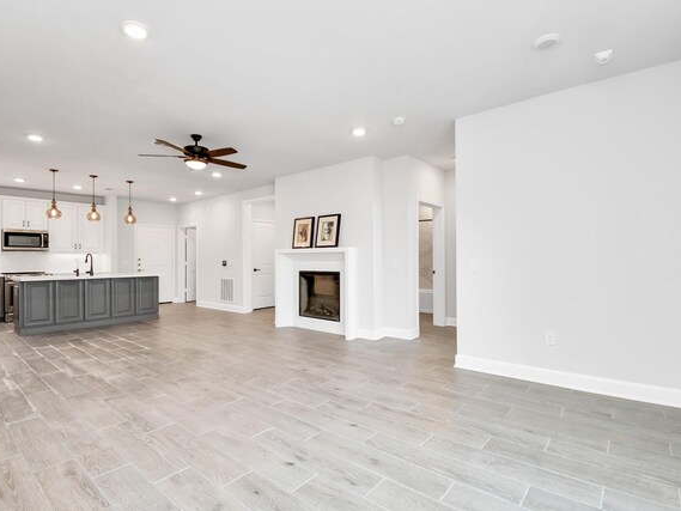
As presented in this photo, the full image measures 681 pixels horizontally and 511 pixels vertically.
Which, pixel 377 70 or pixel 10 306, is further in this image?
pixel 10 306

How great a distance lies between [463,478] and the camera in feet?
6.51

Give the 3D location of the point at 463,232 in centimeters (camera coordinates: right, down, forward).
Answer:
(136, -25, 397)

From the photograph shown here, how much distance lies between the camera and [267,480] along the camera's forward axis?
6.36 ft

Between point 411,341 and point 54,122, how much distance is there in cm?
524

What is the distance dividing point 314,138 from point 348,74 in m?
1.57

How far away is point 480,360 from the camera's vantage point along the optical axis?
12.5ft

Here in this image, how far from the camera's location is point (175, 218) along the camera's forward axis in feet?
32.2

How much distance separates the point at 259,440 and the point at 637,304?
3.25 m

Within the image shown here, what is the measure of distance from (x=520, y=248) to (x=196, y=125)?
380cm

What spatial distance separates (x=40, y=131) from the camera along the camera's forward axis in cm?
419

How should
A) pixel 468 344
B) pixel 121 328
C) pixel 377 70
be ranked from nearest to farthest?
1. pixel 377 70
2. pixel 468 344
3. pixel 121 328

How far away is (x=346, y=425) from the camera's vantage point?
2.57 metres

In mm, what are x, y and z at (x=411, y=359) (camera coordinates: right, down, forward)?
(838, 1242, 4264)

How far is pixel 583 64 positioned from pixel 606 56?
16 centimetres

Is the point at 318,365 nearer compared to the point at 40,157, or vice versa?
the point at 318,365

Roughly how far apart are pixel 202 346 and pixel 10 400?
2.10 metres

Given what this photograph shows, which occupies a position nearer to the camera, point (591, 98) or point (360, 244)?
point (591, 98)

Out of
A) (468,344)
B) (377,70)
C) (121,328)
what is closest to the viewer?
(377,70)

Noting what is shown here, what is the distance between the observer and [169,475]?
1.96 m

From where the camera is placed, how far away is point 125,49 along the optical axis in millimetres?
2614

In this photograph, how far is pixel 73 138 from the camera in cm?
445

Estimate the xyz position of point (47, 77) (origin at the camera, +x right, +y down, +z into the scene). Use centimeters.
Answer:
(-253, -154, 298)
